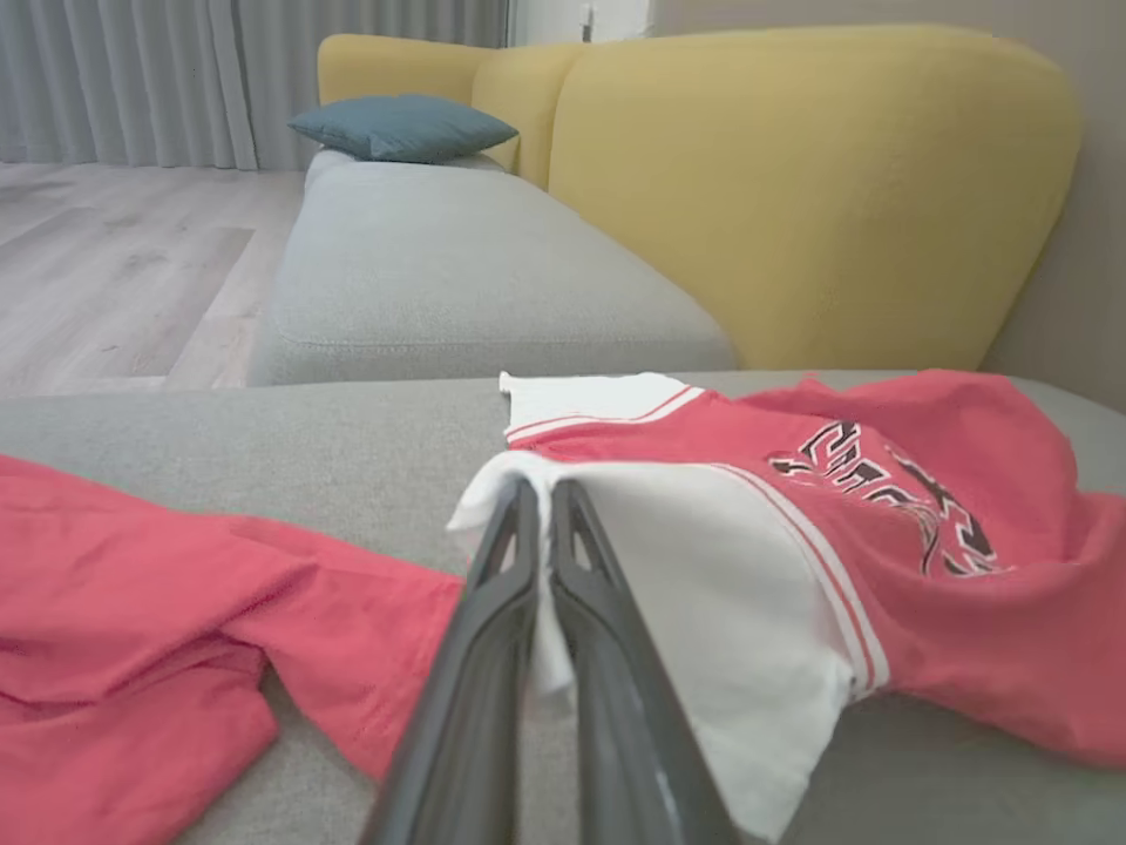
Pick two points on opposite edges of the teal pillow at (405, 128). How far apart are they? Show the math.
Real size ~ 63.7 cm
Endpoints: (292, 128), (514, 128)
Size in the image = 514 - 292 = 222 px
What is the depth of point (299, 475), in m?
0.308
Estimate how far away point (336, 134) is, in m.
1.512
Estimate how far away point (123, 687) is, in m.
0.170
